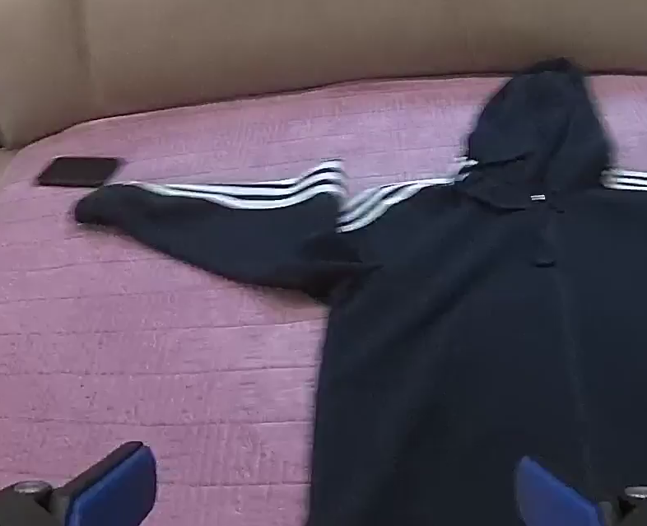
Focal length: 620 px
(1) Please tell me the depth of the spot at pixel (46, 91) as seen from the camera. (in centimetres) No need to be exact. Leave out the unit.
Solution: 106
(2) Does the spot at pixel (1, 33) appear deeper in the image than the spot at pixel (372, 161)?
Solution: yep
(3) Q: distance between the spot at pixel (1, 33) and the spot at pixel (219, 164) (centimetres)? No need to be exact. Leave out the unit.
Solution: 55
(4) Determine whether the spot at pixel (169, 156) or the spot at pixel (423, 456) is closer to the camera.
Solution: spot at pixel (423, 456)
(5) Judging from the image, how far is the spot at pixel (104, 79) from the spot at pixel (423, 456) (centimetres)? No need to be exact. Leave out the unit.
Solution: 90
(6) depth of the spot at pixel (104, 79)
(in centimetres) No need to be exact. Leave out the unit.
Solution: 105
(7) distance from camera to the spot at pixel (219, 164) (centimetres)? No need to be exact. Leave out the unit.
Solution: 91
